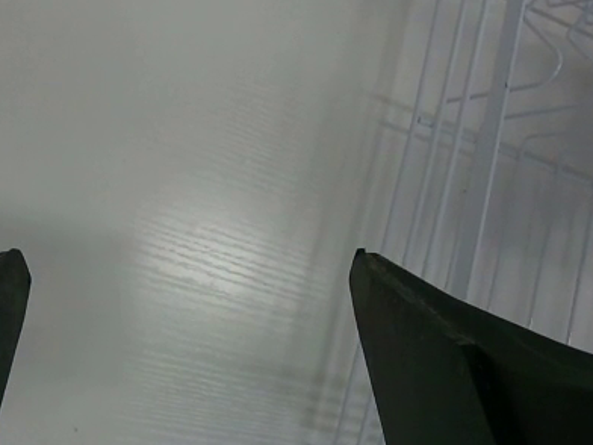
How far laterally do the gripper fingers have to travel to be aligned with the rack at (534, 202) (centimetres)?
21.5cm right.

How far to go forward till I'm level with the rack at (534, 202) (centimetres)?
15.5cm more.

